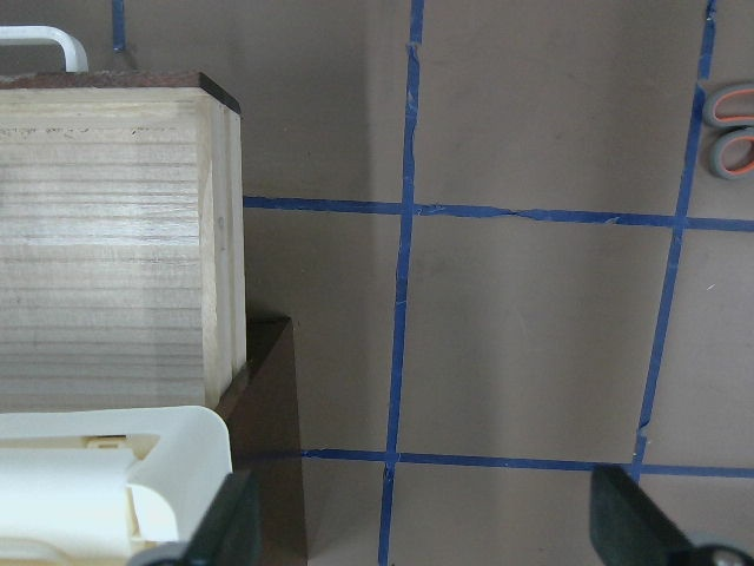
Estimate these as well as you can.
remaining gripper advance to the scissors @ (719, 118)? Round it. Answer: 31cm
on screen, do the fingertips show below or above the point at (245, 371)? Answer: below
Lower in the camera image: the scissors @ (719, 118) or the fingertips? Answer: the fingertips
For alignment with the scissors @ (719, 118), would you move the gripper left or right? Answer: right
